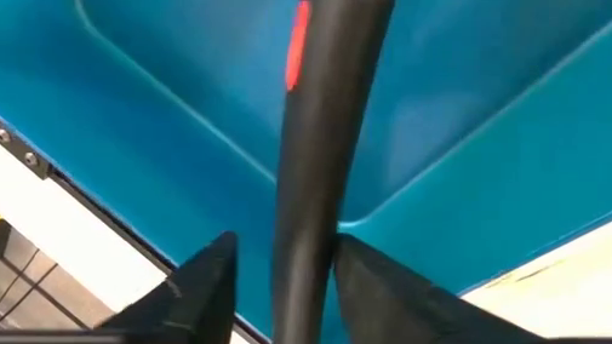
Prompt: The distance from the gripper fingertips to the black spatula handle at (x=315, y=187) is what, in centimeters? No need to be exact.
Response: 3

